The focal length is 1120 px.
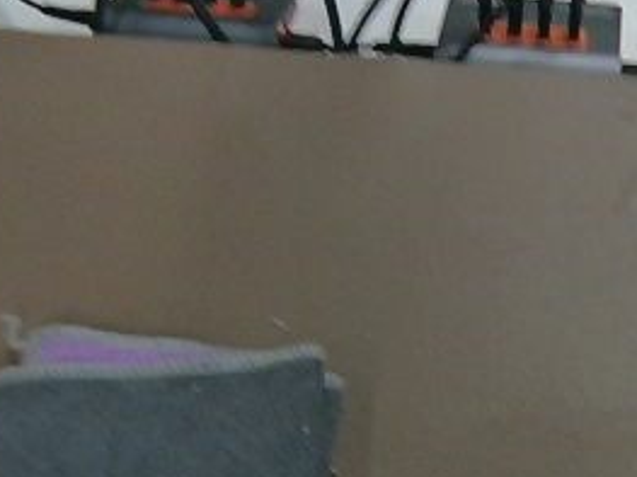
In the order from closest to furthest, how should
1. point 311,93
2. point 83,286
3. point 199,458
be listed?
point 199,458, point 83,286, point 311,93

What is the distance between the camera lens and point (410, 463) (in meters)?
0.367

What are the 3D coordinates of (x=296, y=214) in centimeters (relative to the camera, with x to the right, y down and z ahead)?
(-0.8, -0.9, 40.9)

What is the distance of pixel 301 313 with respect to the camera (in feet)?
1.287

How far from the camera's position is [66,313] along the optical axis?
399mm

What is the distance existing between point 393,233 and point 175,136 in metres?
0.091

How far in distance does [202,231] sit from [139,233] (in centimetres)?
2.2

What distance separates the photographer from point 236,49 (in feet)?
1.452

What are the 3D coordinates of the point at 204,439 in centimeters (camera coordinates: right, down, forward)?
(-3.7, 6.6, 37.0)

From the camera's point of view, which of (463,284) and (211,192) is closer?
(463,284)

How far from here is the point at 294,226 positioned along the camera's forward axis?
1.336ft

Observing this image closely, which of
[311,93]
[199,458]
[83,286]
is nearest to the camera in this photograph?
[199,458]

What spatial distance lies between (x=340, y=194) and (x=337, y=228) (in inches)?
0.53

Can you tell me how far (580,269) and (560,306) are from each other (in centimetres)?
1.6

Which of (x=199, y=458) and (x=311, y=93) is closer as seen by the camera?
(x=199, y=458)

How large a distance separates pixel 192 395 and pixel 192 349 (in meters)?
0.017

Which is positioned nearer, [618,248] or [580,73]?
[618,248]

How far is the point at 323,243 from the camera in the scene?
403mm

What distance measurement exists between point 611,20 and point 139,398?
0.230m

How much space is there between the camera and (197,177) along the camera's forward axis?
1.378 ft

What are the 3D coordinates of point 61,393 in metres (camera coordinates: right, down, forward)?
(-0.084, 0.051, 0.382)

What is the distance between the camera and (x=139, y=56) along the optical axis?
0.446m

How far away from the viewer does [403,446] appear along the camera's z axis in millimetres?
370
